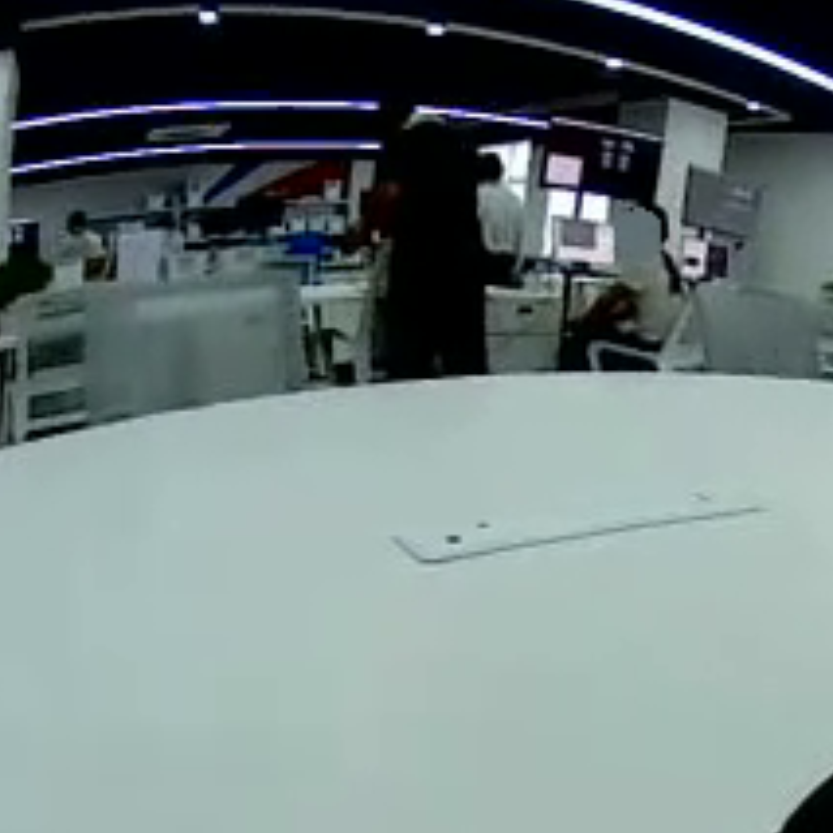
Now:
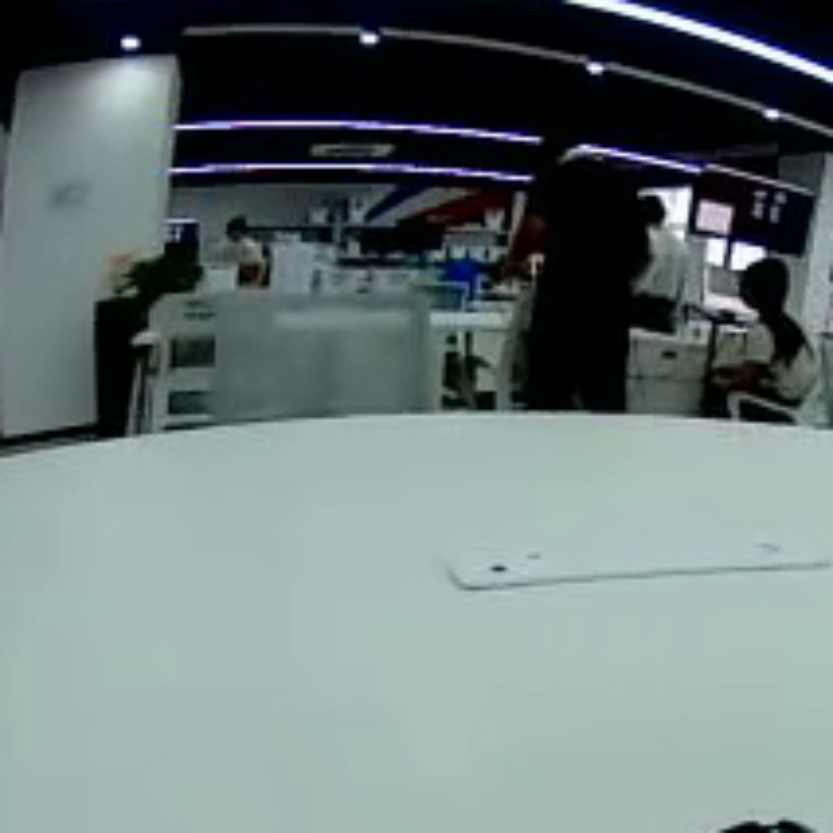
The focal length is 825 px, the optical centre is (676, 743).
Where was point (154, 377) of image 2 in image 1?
[13, 383]
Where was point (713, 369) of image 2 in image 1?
[568, 321]
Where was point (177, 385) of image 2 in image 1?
[37, 388]
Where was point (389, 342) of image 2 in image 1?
[253, 322]
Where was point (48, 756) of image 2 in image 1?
[47, 786]
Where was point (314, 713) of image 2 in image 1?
[319, 703]
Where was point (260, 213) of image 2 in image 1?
[98, 205]
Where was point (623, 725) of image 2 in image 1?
[624, 681]
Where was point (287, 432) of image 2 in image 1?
[182, 422]
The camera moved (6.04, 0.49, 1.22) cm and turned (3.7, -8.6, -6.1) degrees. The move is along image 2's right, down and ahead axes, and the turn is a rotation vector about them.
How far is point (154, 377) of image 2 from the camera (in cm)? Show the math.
In image 1: (13, 383)
Lens distortion: too large to triangulate
Depth ≈ 232.5 cm
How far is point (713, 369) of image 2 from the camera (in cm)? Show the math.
In image 1: (568, 321)
Lens distortion: too large to triangulate
Depth ≈ 341.4 cm
